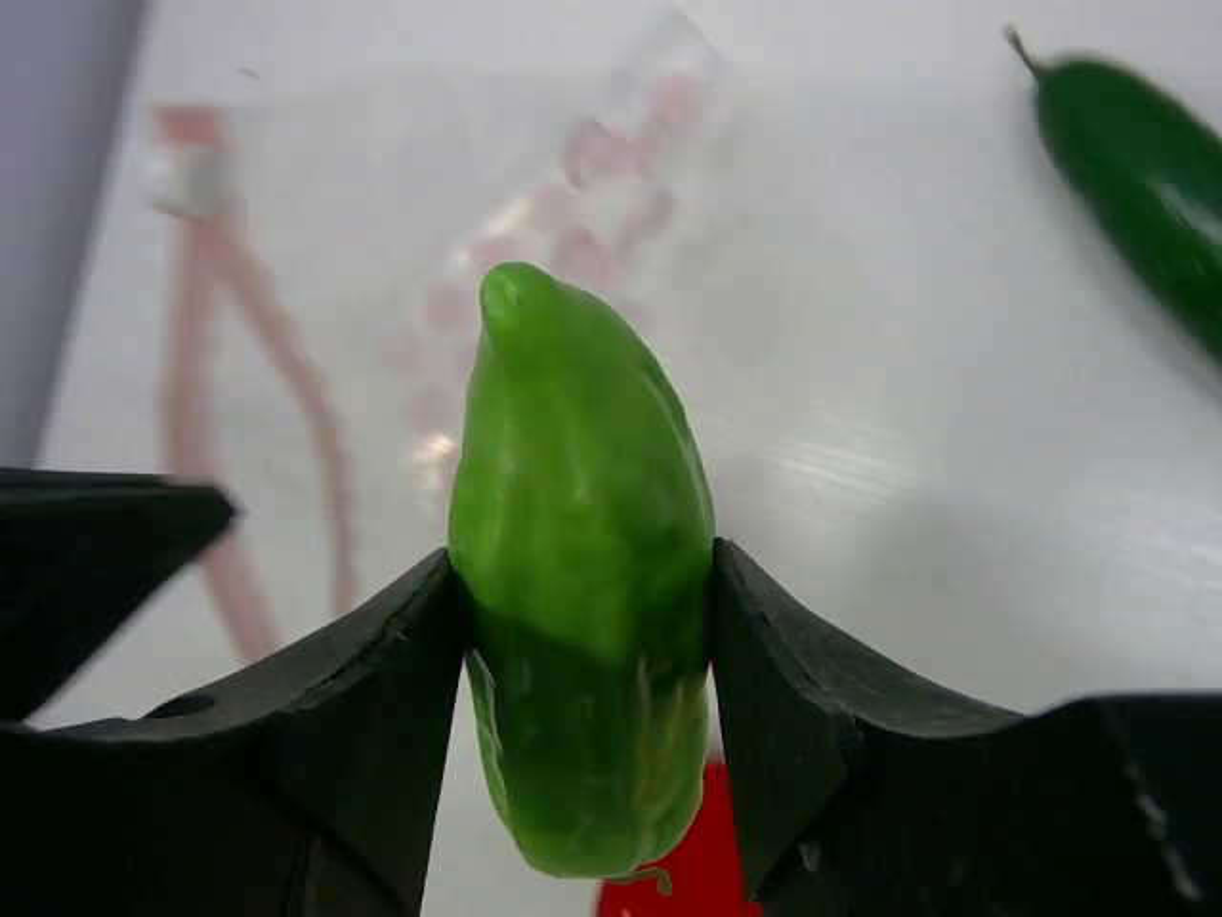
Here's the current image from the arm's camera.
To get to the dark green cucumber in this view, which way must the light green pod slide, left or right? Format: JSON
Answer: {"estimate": "right"}
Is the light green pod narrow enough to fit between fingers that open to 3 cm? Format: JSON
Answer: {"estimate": false}
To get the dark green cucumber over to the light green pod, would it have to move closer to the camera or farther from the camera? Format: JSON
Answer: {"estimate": "closer"}
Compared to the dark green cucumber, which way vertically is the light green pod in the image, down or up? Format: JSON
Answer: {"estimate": "down"}
